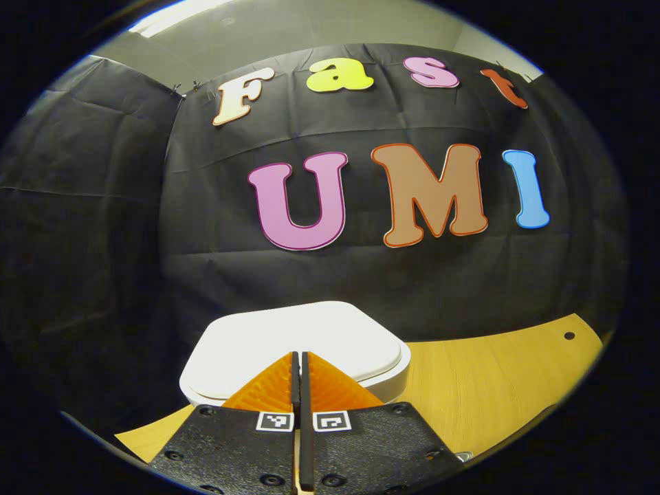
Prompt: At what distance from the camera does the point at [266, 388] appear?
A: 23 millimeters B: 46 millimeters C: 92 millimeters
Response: C: 92 millimeters

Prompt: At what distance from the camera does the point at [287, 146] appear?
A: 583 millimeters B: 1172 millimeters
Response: A: 583 millimeters

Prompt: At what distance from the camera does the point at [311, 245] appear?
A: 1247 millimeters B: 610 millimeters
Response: B: 610 millimeters

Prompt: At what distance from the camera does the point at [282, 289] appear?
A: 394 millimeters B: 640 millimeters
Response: B: 640 millimeters

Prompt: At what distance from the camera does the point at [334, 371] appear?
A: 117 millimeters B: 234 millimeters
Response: A: 117 millimeters

